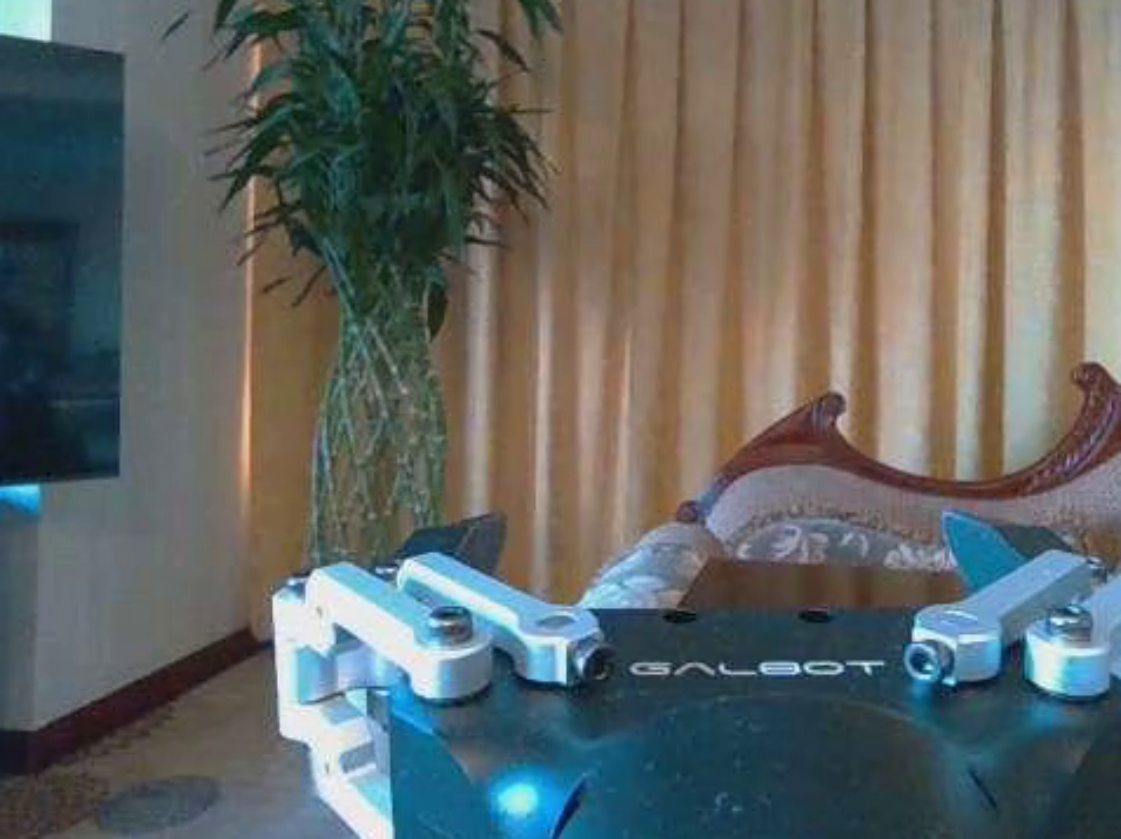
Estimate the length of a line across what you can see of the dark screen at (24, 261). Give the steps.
Real size ≈ 94.5 cm
Opposite edges: (24, 38), (24, 482)
Size in the image = 482 - 38 = 444 px
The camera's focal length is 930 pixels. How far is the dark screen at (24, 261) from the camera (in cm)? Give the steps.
Depth = focal length * real size / size in the image = 930 * 94.5 / 444 = 197.9 cm
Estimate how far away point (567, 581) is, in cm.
275.6
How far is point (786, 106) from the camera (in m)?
2.667
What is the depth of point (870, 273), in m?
2.630
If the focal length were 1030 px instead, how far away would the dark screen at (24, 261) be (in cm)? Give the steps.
Depth = focal length * real size / size in the image = 1030 * 94.5 / 444 = 219.2 cm
